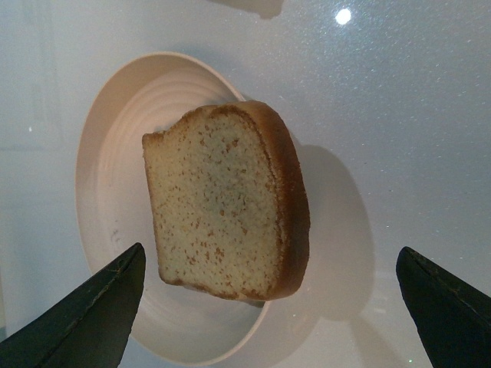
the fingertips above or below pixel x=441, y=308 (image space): above
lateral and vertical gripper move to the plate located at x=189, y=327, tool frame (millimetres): 50 to the left / 139 down
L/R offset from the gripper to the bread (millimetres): 17 to the left
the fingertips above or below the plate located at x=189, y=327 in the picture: above
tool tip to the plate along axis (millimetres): 71
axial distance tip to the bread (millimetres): 58
